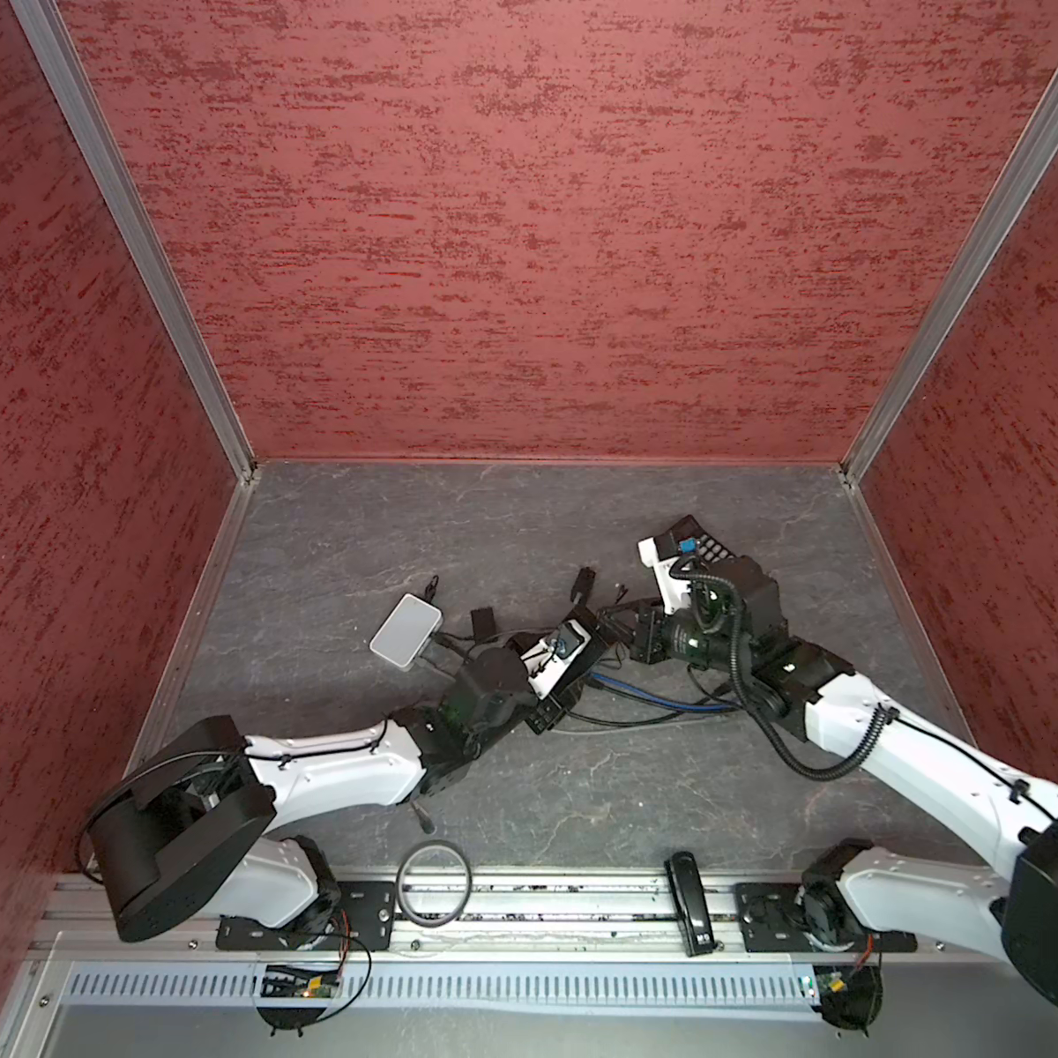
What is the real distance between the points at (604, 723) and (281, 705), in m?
0.469
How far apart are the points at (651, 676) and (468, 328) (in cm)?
62.4
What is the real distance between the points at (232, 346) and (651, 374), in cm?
71.3
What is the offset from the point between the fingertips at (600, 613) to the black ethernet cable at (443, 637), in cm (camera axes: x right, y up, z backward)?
-22.0, -6.2, -18.2
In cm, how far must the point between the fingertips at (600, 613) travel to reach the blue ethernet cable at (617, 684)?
20.0
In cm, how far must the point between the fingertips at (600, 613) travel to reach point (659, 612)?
10.7
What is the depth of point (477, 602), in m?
1.044
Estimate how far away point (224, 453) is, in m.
1.212
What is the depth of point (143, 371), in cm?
95.3
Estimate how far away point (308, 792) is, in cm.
49.7
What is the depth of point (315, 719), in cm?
91.8
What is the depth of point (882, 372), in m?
1.123
